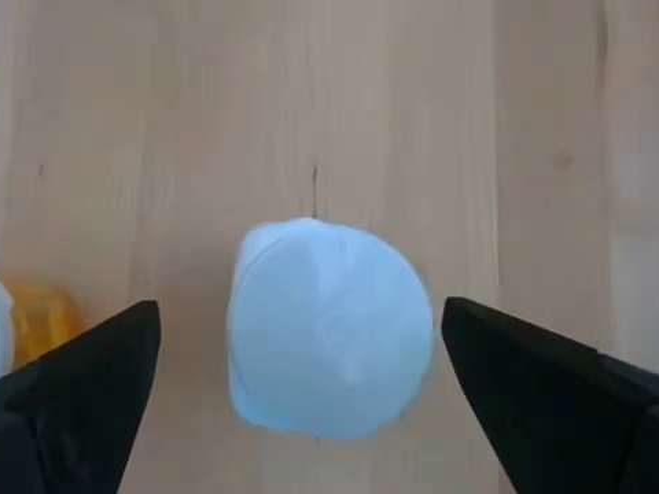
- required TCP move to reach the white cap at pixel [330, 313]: Right 0.0 inches / up 0.6 inches / back 0.9 inches.
